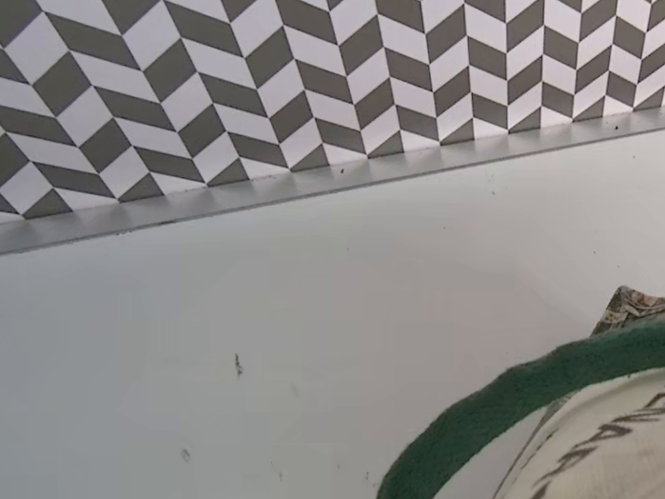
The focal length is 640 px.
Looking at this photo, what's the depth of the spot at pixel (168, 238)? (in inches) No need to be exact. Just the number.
20

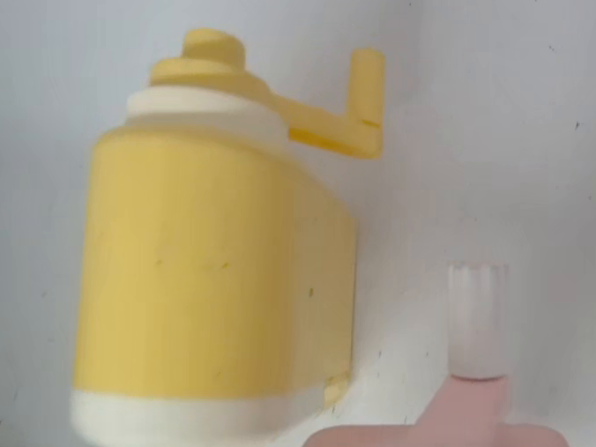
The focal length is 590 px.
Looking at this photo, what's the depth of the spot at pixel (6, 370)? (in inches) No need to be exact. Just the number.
9

